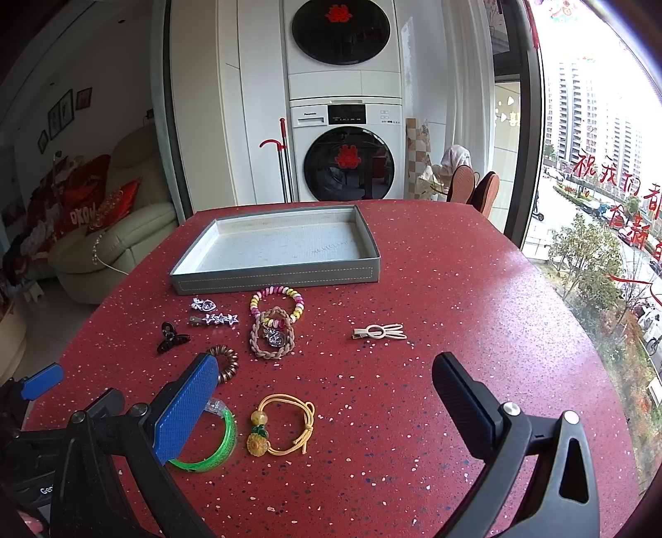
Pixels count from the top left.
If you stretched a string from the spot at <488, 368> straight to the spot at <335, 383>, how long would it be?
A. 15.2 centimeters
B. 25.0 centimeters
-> A
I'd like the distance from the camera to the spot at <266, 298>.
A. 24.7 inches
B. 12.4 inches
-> B
